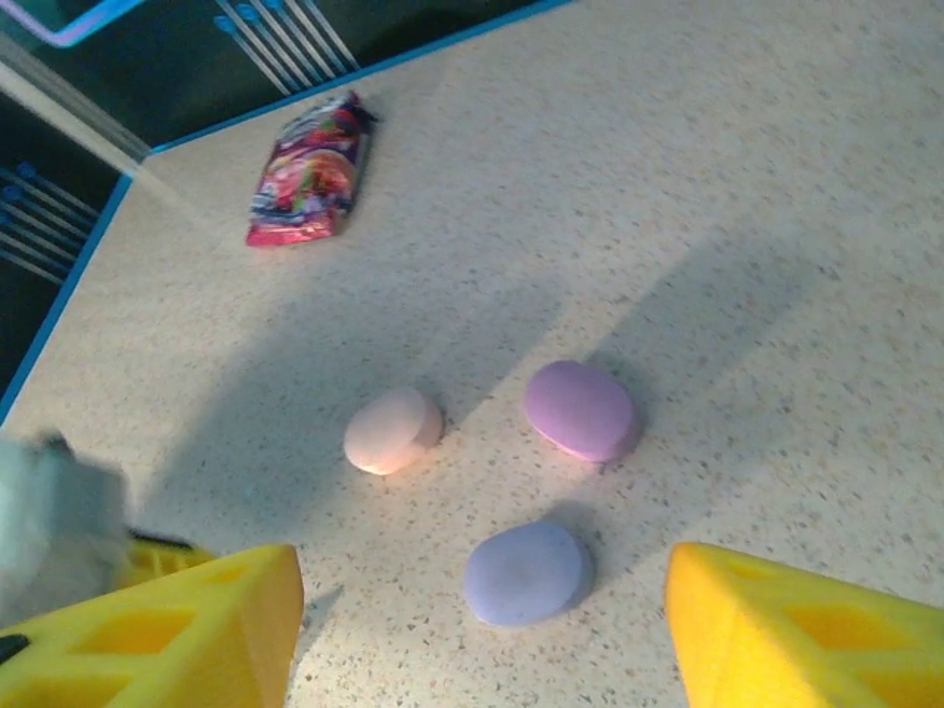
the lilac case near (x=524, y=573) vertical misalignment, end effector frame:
Down by 0.125 metres.
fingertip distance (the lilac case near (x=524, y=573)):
0.174 metres.
